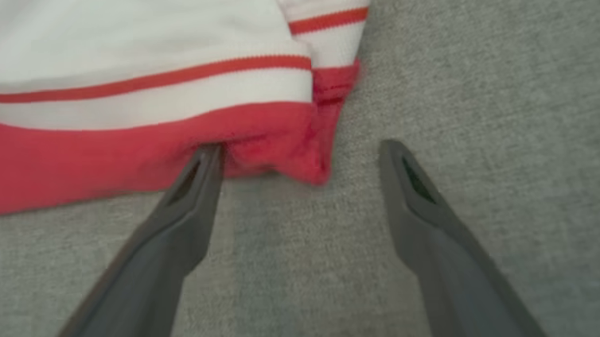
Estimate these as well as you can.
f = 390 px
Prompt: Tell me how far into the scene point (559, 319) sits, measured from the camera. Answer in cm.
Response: 8.1 cm.

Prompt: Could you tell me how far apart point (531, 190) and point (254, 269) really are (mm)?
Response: 66 mm.

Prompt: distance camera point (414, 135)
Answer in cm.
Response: 9.6 cm.

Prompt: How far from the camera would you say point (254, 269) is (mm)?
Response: 102 mm.

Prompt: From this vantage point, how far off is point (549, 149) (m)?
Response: 0.087 m.

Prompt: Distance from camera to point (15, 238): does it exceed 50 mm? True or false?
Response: True.

